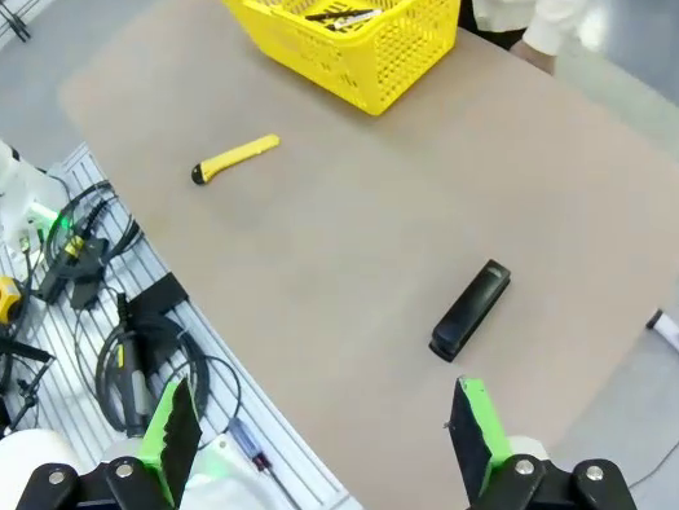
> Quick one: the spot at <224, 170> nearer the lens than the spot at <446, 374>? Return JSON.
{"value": false}
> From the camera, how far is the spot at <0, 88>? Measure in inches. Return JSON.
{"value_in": 113.9}
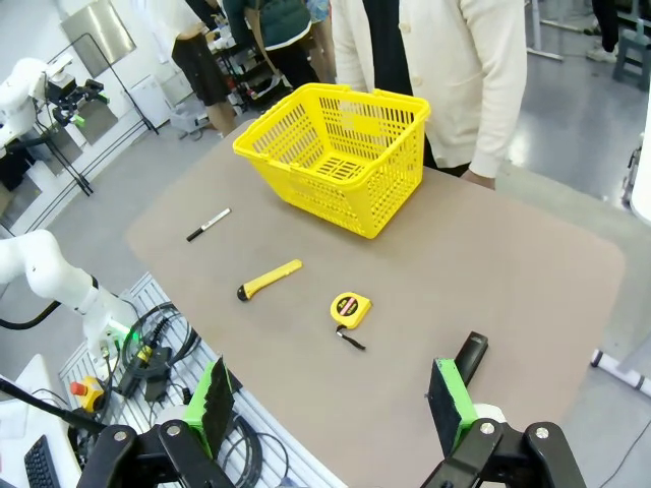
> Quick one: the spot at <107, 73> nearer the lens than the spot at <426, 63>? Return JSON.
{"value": false}
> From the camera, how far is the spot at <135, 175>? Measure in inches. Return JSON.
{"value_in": 132.2}
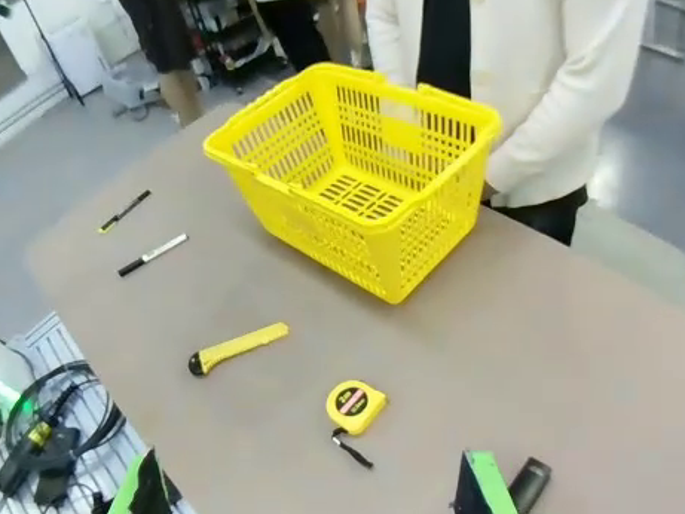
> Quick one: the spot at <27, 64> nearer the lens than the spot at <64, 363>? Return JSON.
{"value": false}
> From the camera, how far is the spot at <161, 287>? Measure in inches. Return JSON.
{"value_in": 33.1}
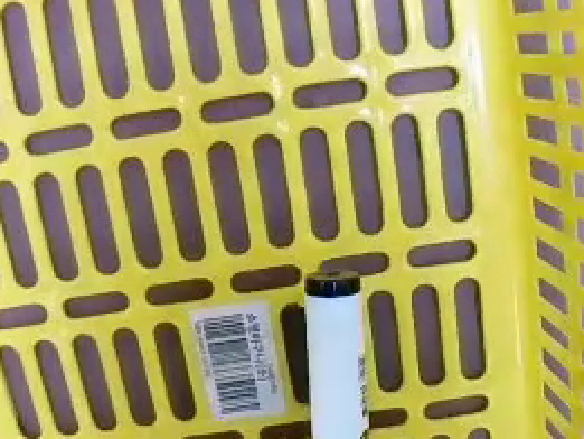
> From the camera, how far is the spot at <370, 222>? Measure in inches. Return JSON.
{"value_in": 9.7}
